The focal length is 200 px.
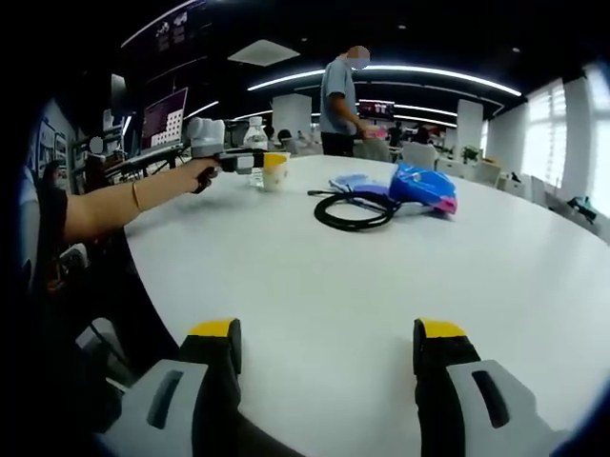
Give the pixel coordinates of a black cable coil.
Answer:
[351, 211]

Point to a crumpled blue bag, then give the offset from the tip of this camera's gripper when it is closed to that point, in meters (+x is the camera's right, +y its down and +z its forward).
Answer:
[418,186], offset (0.160, -0.139, 0.201)

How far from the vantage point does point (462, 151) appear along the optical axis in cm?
279.3

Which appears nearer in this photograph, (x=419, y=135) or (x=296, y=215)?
(x=296, y=215)

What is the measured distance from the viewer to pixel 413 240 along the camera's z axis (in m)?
0.252

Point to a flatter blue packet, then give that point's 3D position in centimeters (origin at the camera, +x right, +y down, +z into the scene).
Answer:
(351, 180), at (6.6, -12.3, 46.3)

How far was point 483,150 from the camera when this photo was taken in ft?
13.173

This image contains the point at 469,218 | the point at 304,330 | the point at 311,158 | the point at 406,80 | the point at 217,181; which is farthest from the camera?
the point at 406,80

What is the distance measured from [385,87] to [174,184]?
5965 millimetres

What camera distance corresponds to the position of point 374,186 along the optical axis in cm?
43.4

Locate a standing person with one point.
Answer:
(340,95)

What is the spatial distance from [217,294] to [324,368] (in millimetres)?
110

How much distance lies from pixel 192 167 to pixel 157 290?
0.246 metres

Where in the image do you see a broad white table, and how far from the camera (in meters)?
(381,286), 0.173 meters

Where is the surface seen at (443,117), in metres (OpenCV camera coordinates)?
(3.377, -3.241, 4.265)

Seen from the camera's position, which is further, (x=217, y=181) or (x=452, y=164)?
(x=452, y=164)

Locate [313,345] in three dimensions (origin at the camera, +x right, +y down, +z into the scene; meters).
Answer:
(-0.007, 0.074, 0.119)

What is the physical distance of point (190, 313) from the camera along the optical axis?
0.129 meters

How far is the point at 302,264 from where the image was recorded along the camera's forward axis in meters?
0.202

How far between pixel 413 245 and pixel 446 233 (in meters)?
0.084

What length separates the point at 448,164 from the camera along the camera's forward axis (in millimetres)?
2524

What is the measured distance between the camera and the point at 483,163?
6.692ft
